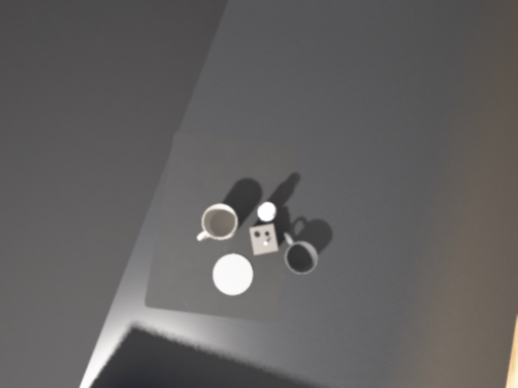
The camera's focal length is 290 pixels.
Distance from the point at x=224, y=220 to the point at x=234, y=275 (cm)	14.5
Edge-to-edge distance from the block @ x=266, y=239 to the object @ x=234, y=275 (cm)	2.5
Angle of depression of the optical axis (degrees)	80
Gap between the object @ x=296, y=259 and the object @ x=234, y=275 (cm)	9.1
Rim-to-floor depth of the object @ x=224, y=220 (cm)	9.3
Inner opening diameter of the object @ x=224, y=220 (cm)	7.8
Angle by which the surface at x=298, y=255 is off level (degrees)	0
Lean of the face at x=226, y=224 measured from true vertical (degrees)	90
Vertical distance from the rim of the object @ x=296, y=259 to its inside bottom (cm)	6.8
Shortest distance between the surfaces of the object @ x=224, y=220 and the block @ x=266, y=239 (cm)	3.1
